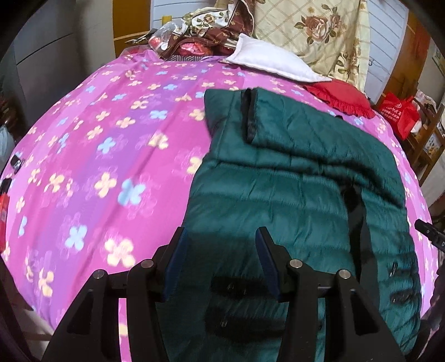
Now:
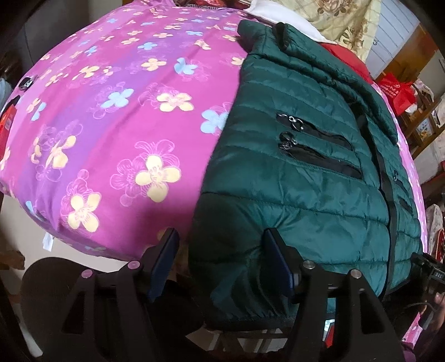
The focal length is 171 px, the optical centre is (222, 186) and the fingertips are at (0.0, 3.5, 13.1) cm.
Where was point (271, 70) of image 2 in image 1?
[224, 192]
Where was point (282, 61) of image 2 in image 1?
[245, 163]
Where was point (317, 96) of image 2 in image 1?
[291, 212]
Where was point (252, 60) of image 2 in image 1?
[203, 176]
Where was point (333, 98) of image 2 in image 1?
[315, 203]
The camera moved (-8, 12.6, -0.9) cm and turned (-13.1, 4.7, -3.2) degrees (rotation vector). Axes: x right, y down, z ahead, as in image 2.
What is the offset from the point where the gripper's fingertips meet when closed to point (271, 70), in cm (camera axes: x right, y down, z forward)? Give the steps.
Same point in image 1: (224, 192)
Lens distortion: too large to triangulate
Depth ≈ 19.3 cm
Right of the camera ≈ 6.8 cm
Down from the camera ≈ -16.2 cm
From the fingertips = (right, down, depth) − fingertips = (6.8, -16.2, 19.3) − (0.0, 3.5, 13.1) = (6.8, -19.7, 6.2) cm
Between the fingers? no
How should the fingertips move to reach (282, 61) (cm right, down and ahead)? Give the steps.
Same point in image 1: (245, 163)
Lens distortion: too large to triangulate
Depth ≈ 20.7 cm
Right of the camera ≈ 9.5 cm
Down from the camera ≈ -19.9 cm
From the fingertips = (right, down, depth) − fingertips = (9.5, -19.9, 20.7) − (0.0, 3.5, 13.1) = (9.5, -23.4, 7.6) cm
Between the fingers? no
